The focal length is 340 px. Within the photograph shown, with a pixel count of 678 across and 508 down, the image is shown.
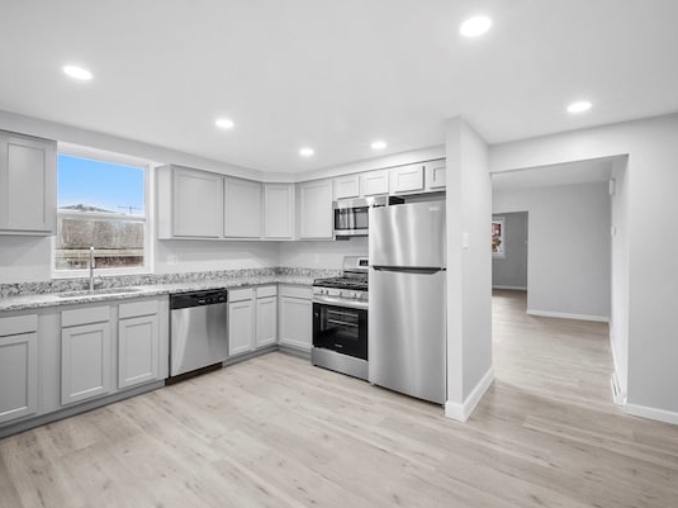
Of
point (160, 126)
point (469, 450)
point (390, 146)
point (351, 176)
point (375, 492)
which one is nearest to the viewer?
point (375, 492)

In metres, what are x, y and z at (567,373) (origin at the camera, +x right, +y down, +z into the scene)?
(2.53, 1.33, 3.86)

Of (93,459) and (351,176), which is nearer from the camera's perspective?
(93,459)

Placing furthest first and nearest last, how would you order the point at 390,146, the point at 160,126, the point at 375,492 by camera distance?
the point at 390,146, the point at 160,126, the point at 375,492

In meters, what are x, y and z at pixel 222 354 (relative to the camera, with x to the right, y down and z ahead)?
(-1.34, 1.14, 3.82)

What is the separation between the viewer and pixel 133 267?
12.2ft

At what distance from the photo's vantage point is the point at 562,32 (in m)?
1.70

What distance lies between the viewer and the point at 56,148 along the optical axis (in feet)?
9.38

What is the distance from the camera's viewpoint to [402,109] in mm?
2655

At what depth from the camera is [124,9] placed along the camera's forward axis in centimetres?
149

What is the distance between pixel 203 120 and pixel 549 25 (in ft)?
8.19

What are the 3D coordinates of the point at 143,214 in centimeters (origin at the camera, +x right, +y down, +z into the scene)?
(-229, -46, 386)

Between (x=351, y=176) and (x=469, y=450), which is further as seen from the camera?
(x=351, y=176)

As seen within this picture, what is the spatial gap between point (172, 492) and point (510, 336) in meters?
5.07

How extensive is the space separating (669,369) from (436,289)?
6.17 ft

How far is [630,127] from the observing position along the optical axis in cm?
286

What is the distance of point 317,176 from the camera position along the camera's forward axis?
454 cm

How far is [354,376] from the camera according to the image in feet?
12.1

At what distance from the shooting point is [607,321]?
630 cm

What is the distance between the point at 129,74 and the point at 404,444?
3075mm

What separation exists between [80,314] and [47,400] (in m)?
0.67

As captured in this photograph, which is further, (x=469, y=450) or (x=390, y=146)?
(x=390, y=146)

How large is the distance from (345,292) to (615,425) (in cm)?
253
